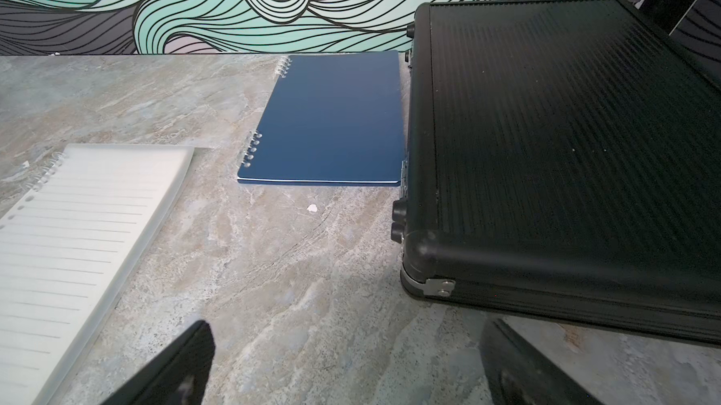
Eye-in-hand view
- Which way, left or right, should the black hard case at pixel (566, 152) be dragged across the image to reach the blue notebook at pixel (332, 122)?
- Left
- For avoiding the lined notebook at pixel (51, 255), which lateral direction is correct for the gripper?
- Right
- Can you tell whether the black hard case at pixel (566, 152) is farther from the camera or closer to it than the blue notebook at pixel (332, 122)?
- Closer
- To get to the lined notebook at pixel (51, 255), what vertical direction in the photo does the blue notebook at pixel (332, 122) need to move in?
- Down
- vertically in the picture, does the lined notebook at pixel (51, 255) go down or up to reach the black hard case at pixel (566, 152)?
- Up
